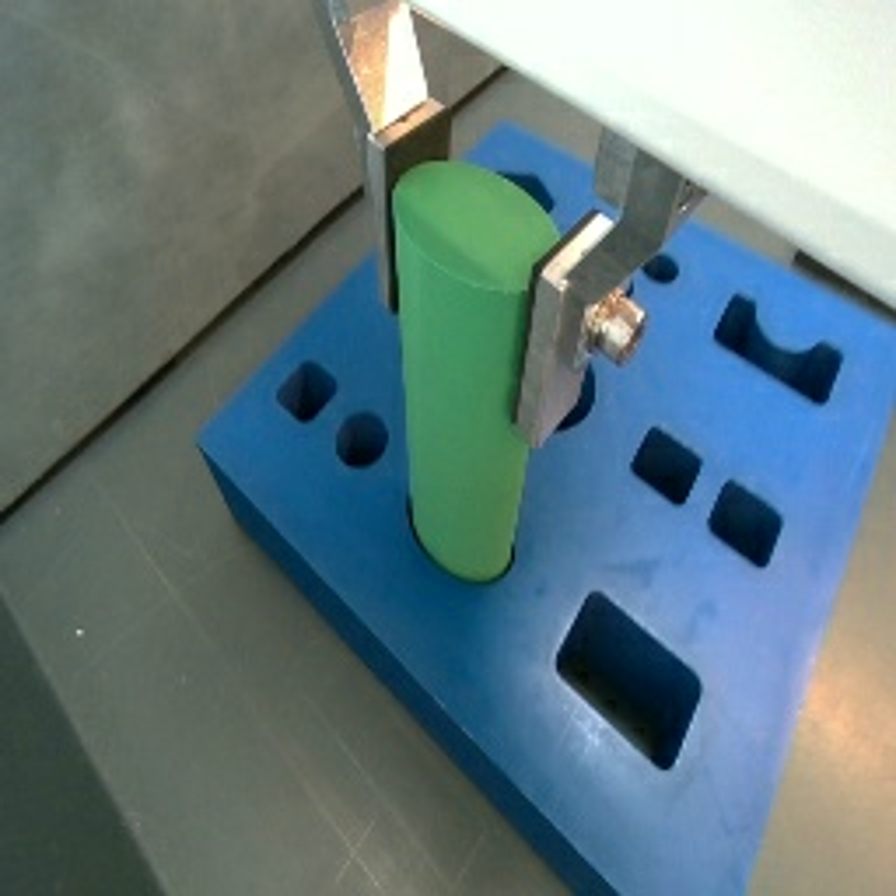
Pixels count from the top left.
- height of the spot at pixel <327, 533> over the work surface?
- 2.0 inches
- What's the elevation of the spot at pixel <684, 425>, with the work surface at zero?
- 1.9 inches
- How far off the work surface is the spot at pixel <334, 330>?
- 2.0 inches
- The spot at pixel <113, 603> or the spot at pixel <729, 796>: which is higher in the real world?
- The spot at pixel <729, 796>
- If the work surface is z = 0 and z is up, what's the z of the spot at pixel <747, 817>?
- 1.9 inches
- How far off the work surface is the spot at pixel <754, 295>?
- 2.0 inches
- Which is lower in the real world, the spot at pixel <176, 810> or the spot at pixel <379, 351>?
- The spot at pixel <176, 810>
